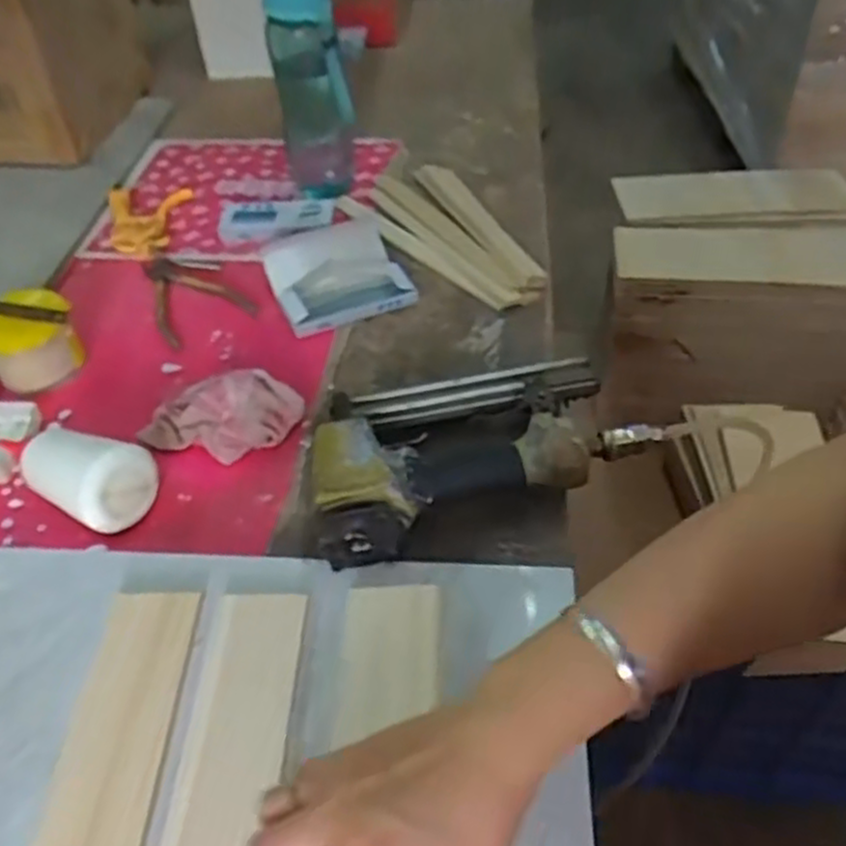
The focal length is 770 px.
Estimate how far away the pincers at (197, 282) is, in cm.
77.9
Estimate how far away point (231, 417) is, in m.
0.61
